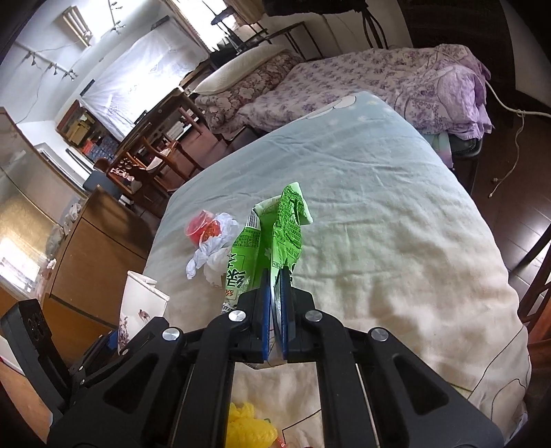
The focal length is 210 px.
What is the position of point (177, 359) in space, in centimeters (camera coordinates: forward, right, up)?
(5.5, -3.3, -4.7)

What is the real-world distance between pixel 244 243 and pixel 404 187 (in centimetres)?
14.3

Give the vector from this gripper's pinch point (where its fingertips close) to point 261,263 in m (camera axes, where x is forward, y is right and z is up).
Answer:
(0.009, -0.011, 0.008)

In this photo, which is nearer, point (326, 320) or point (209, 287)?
point (326, 320)

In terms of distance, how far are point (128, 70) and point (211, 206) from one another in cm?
354.9

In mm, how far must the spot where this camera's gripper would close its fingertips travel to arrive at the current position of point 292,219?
40

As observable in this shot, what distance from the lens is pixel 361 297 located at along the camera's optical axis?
13.7cm

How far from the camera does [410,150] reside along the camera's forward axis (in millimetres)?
180

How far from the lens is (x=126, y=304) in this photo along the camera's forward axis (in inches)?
5.86

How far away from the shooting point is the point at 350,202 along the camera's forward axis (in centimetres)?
18.7

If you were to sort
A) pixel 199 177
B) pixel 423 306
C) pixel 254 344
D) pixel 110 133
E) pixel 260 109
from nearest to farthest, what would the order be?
pixel 254 344 → pixel 423 306 → pixel 199 177 → pixel 260 109 → pixel 110 133

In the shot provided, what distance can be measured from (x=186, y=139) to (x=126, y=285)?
325.2cm

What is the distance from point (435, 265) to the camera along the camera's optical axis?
0.377 feet

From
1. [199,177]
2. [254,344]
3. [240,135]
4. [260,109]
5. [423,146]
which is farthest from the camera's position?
[240,135]

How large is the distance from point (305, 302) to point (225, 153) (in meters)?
1.83

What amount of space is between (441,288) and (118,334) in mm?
284

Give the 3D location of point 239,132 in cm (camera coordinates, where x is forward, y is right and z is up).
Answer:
(181.8, -33.7, 80.4)

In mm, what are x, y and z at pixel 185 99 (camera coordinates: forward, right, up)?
(1662, -866, 1158)

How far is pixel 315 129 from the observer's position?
11.05 inches

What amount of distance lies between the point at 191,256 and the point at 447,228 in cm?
29.1

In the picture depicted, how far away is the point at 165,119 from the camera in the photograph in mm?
1642

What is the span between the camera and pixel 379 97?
0.53 metres

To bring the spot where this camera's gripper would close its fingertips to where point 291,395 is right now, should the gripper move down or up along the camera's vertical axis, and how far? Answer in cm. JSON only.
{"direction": "down", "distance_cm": 9.1}

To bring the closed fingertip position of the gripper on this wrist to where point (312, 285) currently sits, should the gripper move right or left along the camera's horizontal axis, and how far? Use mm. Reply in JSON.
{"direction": "right", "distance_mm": 28}

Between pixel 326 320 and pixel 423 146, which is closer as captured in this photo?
pixel 326 320

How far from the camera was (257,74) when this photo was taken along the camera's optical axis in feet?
3.86
